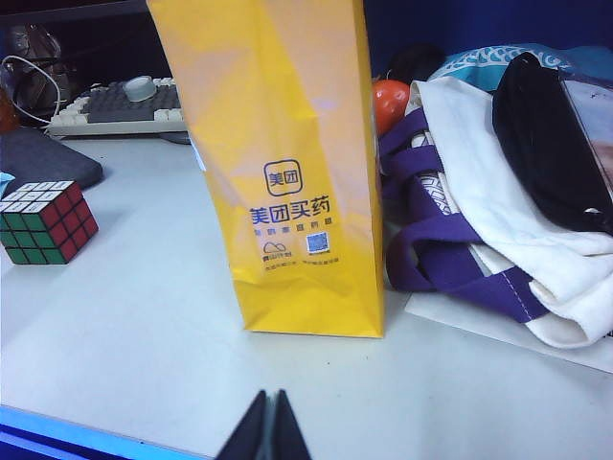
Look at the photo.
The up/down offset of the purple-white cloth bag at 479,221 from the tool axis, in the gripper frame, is 6.6 centimeters down.
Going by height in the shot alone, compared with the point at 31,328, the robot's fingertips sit lower.
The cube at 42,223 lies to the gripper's left.
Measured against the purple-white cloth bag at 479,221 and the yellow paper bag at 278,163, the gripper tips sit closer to the yellow paper bag.
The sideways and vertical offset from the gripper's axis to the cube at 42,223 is 23.4 centimeters left and 11.6 centimeters down.
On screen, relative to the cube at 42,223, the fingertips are lower.
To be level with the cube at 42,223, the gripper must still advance 26.4 centimeters.
